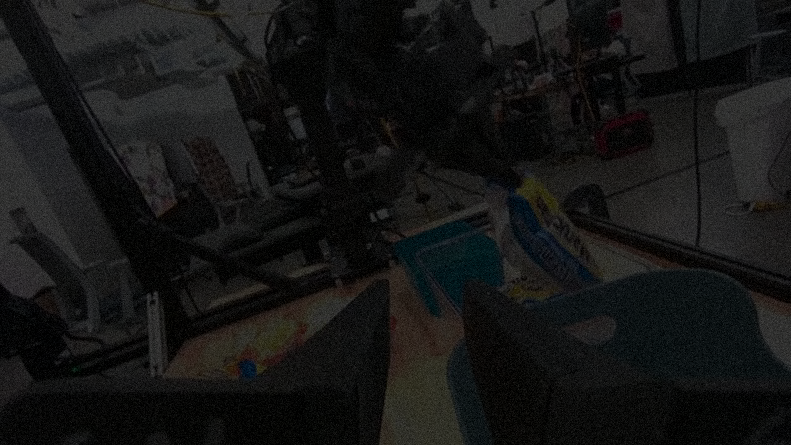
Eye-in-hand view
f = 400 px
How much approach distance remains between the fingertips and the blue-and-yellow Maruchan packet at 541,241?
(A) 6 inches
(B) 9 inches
B

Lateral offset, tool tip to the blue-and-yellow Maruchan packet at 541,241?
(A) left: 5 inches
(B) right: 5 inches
B

